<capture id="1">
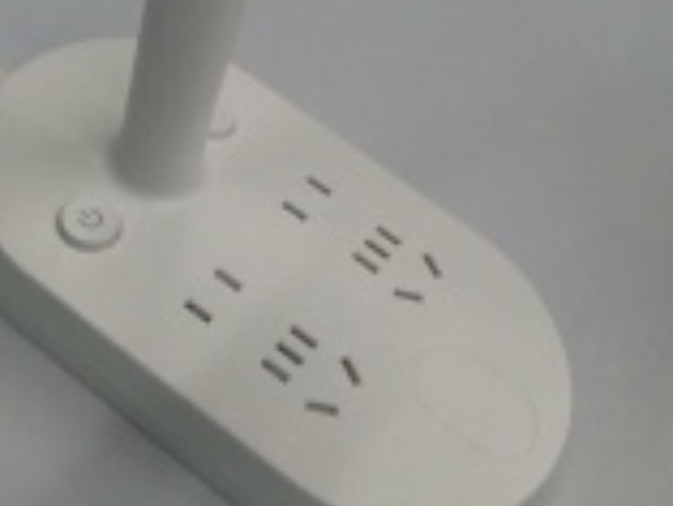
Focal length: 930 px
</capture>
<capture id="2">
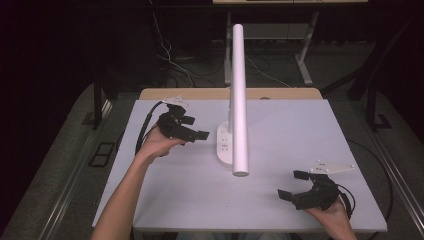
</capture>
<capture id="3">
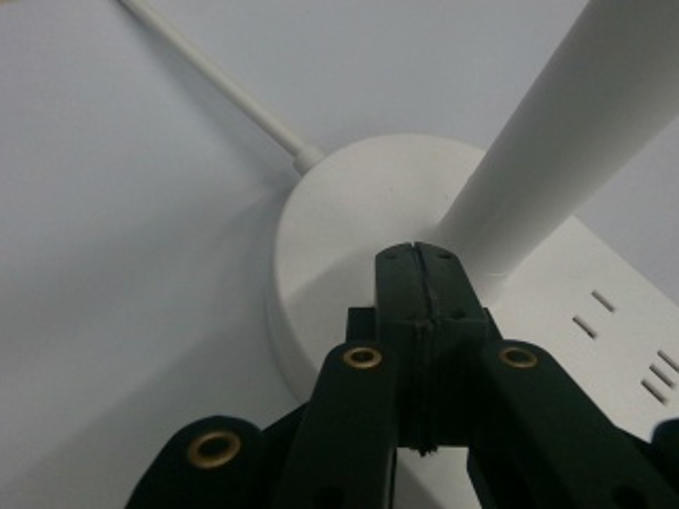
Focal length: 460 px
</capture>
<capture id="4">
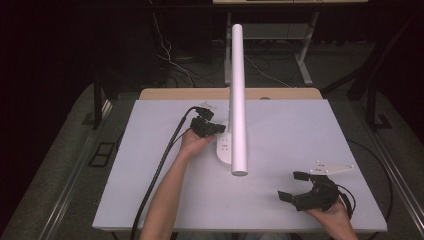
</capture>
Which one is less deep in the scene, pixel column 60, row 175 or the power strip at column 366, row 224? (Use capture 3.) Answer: The nearer one is the power strip at column 366, row 224.
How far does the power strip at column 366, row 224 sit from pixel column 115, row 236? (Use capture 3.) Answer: Estimated: 7.6 centimetres.
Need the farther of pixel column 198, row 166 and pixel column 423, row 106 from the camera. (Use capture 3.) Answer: The farther one is pixel column 423, row 106.
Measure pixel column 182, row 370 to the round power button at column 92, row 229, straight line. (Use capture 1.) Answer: About 4.3 centimetres, straight-line.
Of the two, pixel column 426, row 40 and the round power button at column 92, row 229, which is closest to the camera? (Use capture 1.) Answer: The round power button at column 92, row 229 sits closer.
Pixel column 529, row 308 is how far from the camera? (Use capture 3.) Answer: Somewhere near 12.4 centimetres.
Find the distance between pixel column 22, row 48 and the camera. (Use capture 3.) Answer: Around 17.2 centimetres.
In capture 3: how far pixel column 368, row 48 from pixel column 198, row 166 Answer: It's about 10.8 centimetres.
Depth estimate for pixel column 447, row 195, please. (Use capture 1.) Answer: Around 32.0 centimetres.
